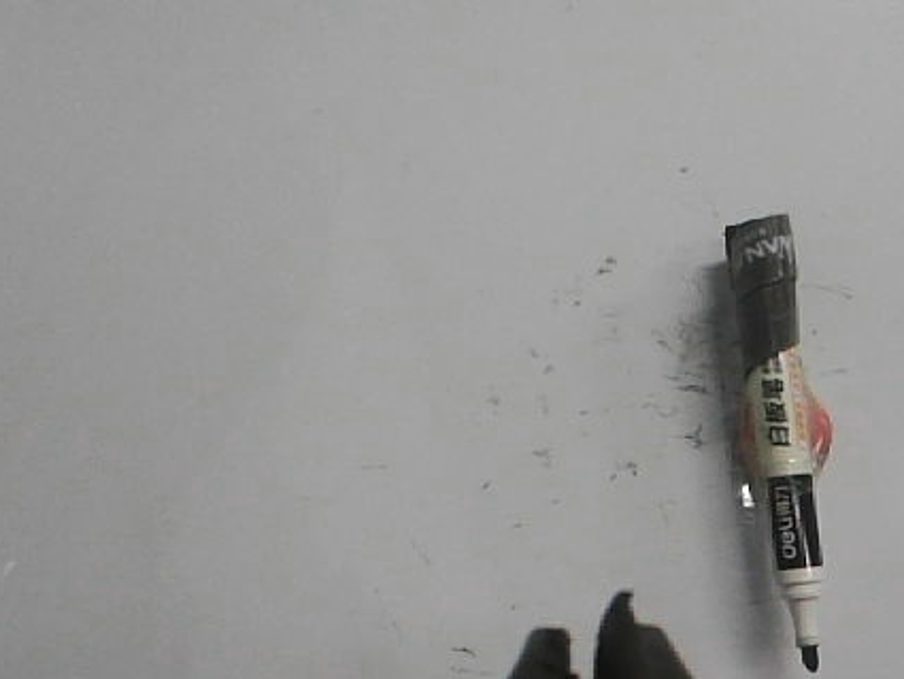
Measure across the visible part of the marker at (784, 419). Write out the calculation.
Actual span ~ 13.7 cm
Endpoints: (768, 218), (806, 668)
Span in the image = sqrt((806 - 768)**2 + (668 - 218)**2) = 452 px
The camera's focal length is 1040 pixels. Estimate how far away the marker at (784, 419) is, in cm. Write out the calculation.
Depth = focal length * actual span / span in the image = 1040 * 13.7 / 452 = 31.5 cm
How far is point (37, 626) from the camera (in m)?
0.354
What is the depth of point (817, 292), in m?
0.345
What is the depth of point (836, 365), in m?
0.343
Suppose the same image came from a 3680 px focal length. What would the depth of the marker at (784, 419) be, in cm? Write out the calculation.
Depth = focal length * actual span / span in the image = 3680 * 13.7 / 452 = 111.5 cm
